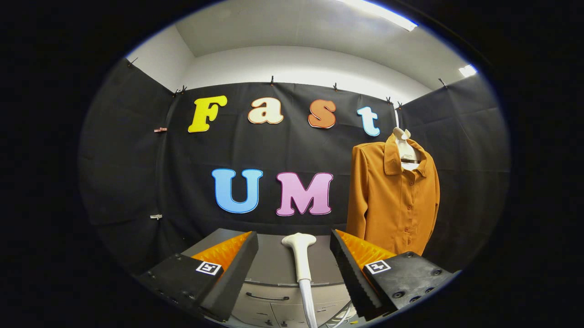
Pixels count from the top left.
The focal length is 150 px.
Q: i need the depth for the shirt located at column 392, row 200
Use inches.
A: 16.3 inches
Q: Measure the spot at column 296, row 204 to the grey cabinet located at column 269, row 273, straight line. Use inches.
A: 26.8 inches
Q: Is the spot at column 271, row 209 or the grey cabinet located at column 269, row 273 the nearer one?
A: the grey cabinet located at column 269, row 273
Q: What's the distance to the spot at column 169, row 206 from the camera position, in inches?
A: 31.2 inches
